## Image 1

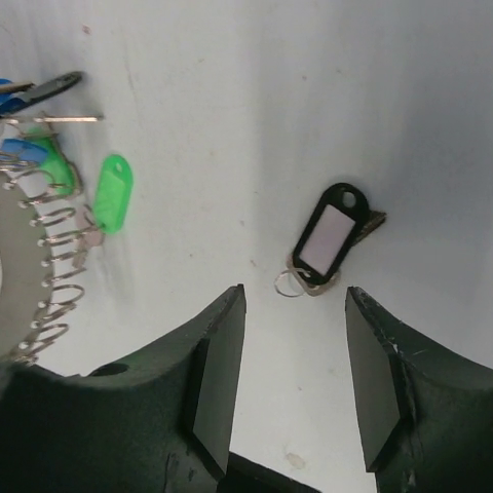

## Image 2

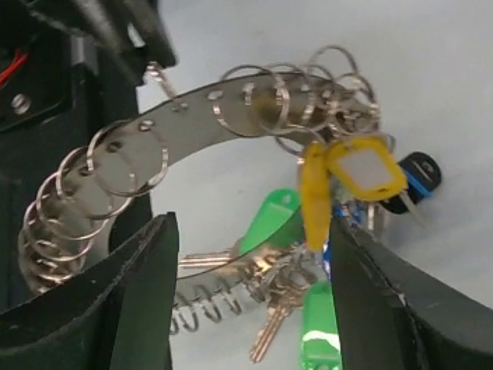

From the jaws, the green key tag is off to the right as seen in the photo.
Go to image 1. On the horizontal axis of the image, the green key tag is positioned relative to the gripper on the left.
